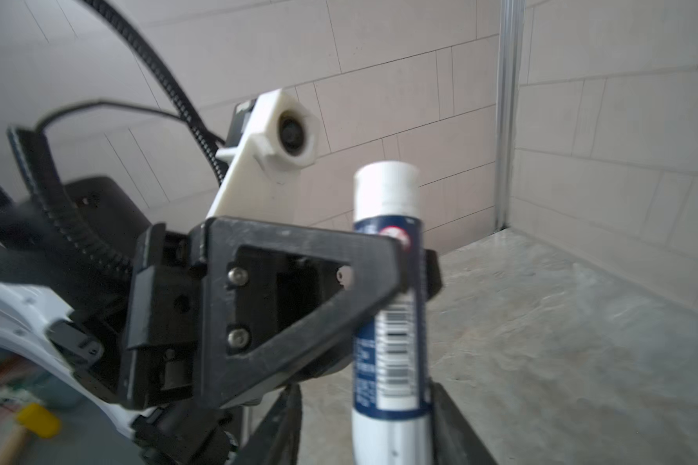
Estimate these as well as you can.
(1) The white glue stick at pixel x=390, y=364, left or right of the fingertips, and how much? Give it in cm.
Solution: 0.9 cm right
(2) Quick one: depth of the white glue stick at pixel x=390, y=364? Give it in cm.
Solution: 7.6 cm
